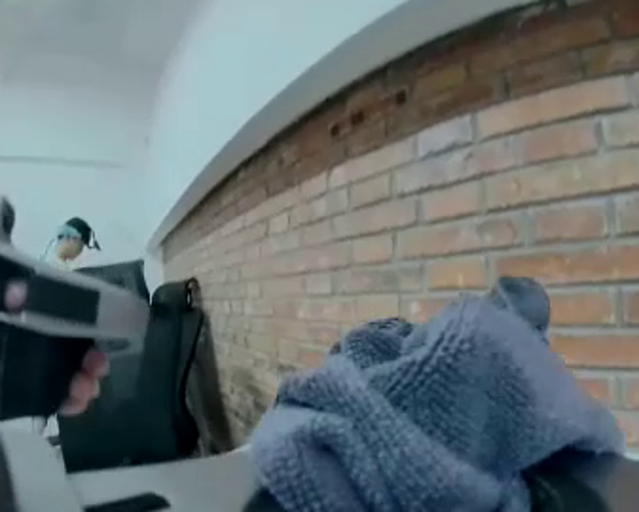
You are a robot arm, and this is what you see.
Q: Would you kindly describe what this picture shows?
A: A crumpled blue-grey textured cloth lies in the foreground beside a brick wall, with a black chair, a blurred hand near a device, and a person wearing a dark cap and a face mask visible to the left.
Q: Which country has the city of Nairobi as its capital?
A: Nairobi is the capital of Kenya.
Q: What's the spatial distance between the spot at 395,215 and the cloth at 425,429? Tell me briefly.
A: From the spot at 395,215 to the cloth at 425,429 it is 19.4 inches.
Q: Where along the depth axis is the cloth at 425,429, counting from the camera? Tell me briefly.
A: The cloth at 425,429 sits 2.4 inches from the camera.
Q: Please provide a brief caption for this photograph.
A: Crumpled cloth beside a brick wall
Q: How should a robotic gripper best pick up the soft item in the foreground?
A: It should pinch a raised fold firmly and lift slowly so that the fabric does not slip or snag.
